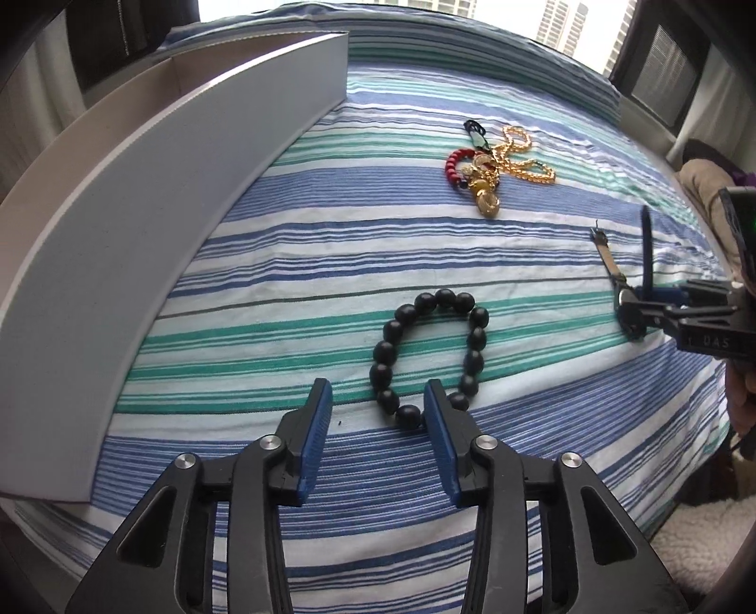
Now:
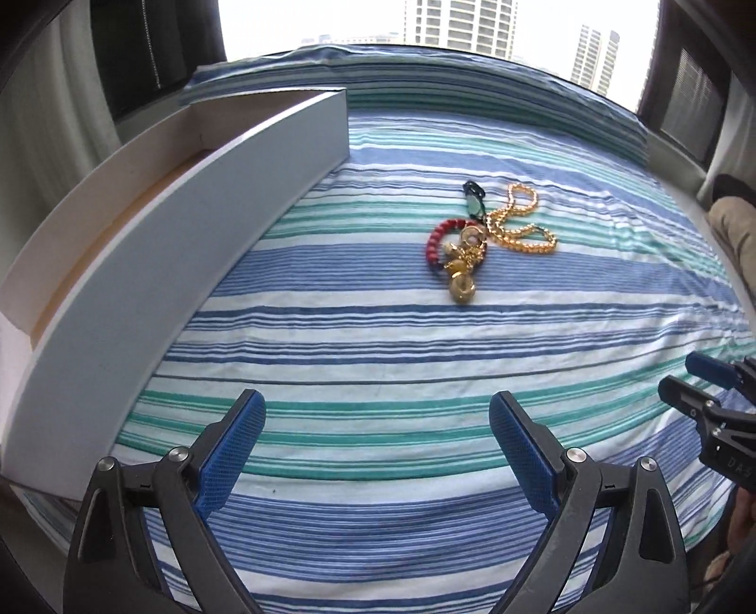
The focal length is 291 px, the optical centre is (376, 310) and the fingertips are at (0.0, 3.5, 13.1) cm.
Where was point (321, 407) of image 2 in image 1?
[378, 317]
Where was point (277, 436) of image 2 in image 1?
[332, 356]
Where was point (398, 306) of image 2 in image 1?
[433, 218]
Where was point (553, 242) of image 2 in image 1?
[552, 175]
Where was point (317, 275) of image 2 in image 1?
[342, 192]
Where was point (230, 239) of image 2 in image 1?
[237, 166]
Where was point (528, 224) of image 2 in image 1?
[527, 159]
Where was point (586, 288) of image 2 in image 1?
[587, 215]
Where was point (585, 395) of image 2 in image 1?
[607, 301]
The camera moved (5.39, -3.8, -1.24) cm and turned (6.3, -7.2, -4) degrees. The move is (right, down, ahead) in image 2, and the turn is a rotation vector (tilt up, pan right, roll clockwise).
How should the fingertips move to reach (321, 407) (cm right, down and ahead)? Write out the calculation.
Same point in image 1: (378, 317)
Lens distortion: small
Corrected for the turn = (378, 317) rotated by (-6.3, 7.2, 4) degrees = (413, 351)
Parallax in x = 413 - 321 = 92 px
Pixels from centre = 413 - 376 = 37 px
Depth = (focal length × move right - pixels from centre × move ahead) / parallax = (291 × 5.39 - 37 × (-1.24)) / 92 = (1568.49 - (-45.88)) / 92 = 1614.37 / 92 = 17.5 cm
Right of the camera ≈ -3.5 cm
Down from the camera ≈ 6.2 cm
From the fingertips = (right, down, depth) - fingertips = (-3.5, 6.2, 17.5) - (0.0, 3.5, 13.1) = (-3.5, 2.7, 4.4) cm
Between the fingers? no
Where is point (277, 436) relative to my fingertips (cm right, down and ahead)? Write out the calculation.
Same point in image 1: (332, 356)
Lens distortion: too large to triangulate
Estimated depth ≈ 15.7 cm
Right of the camera ≈ -6.0 cm
Down from the camera ≈ 7.6 cm
From the fingertips = (right, down, depth) - fingertips = (-6.0, 7.6, 15.7) - (0.0, 3.5, 13.1) = (-6.0, 4.1, 2.6) cm
Between the fingers? no
